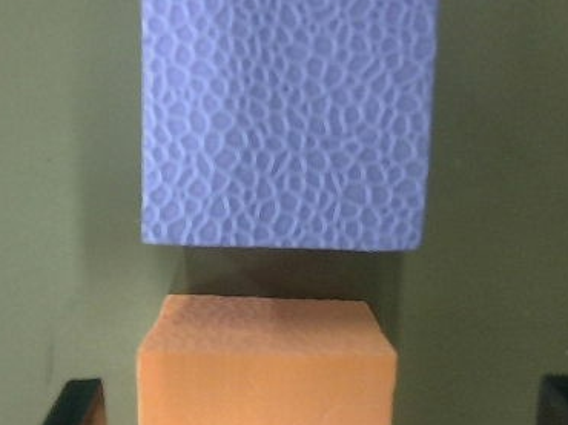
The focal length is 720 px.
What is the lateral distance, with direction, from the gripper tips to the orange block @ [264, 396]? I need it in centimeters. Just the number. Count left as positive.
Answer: +1.2
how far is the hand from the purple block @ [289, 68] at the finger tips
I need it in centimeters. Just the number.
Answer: 7.1
